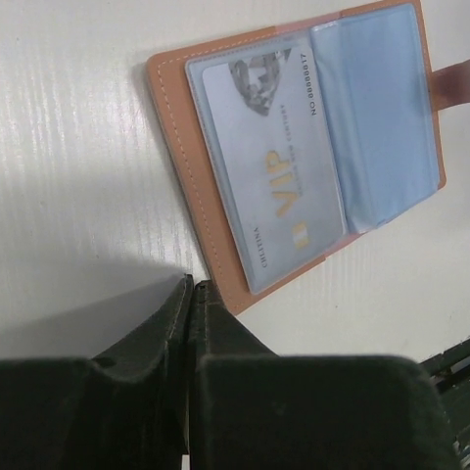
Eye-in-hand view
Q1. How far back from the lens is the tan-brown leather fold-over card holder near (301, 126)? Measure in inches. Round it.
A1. The tan-brown leather fold-over card holder near (301, 126) sits about 6 inches away.

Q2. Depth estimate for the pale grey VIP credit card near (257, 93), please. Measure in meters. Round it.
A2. It's roughly 0.15 meters from the lens.

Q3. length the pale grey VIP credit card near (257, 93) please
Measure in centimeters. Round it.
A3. Maybe 9 centimeters.

